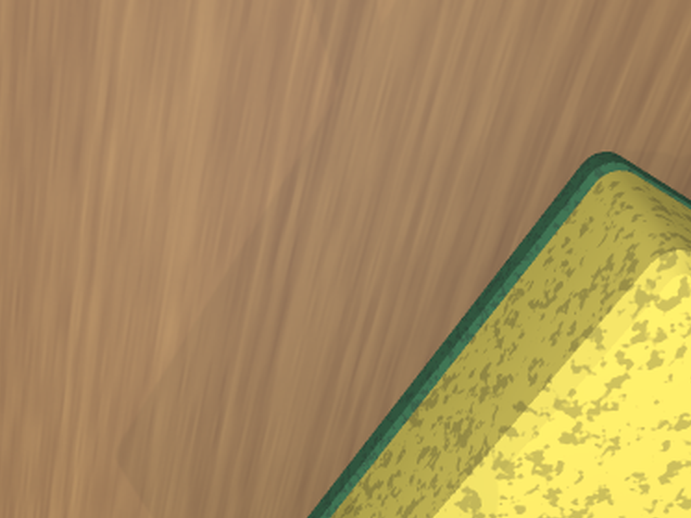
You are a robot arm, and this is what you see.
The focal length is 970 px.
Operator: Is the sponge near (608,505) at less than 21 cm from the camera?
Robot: yes
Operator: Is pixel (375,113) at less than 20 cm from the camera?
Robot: yes
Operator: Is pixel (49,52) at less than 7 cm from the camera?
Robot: no
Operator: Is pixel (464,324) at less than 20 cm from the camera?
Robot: yes
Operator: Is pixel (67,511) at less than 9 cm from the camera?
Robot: no
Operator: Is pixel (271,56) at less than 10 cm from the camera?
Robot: no
